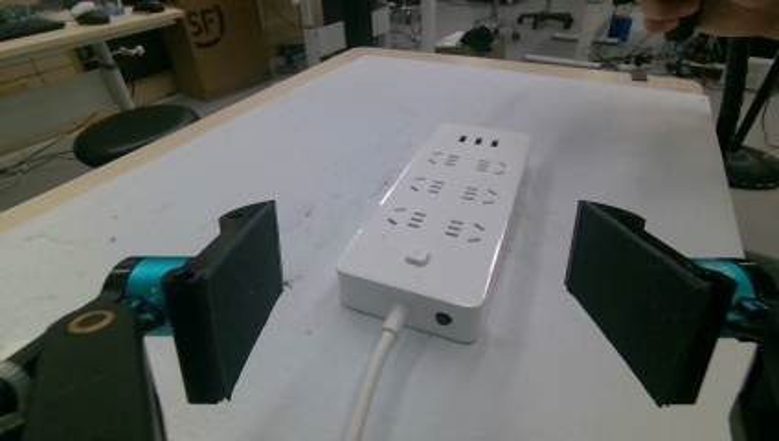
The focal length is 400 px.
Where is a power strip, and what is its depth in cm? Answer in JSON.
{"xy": [417, 261], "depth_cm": 22.5}
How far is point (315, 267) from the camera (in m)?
0.268
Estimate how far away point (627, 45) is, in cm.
284.5
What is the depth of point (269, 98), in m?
0.541
